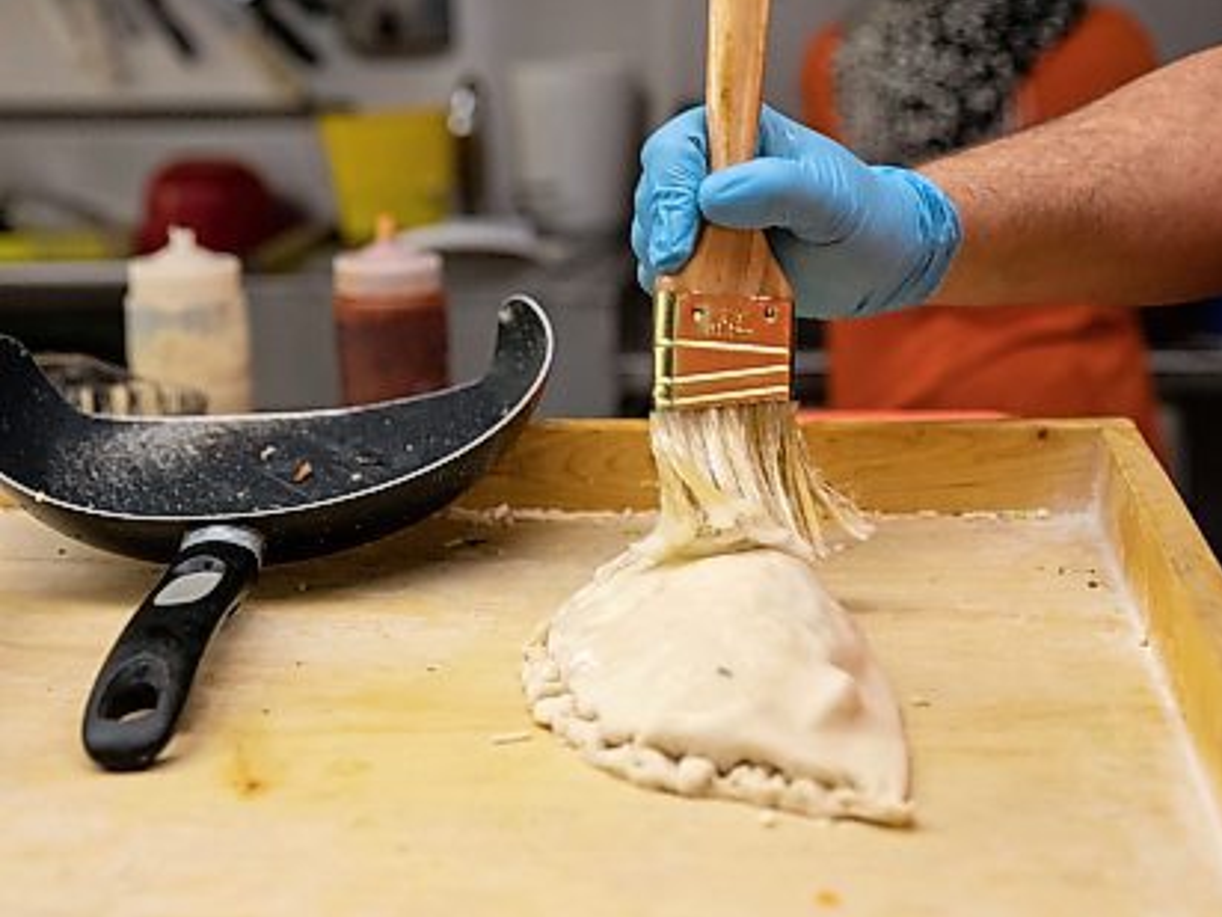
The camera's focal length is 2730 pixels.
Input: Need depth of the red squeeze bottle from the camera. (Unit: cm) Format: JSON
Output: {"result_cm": 167}
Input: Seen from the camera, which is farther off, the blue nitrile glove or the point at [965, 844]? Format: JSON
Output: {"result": "blue nitrile glove"}
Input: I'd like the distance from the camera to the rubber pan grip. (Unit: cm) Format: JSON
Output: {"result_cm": 124}
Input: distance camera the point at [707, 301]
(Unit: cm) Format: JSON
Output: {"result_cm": 128}
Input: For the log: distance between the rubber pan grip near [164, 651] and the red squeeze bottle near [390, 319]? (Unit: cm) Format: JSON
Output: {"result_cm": 47}
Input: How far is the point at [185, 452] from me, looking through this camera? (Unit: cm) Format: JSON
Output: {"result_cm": 143}
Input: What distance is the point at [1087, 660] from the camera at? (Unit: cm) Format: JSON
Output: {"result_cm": 129}
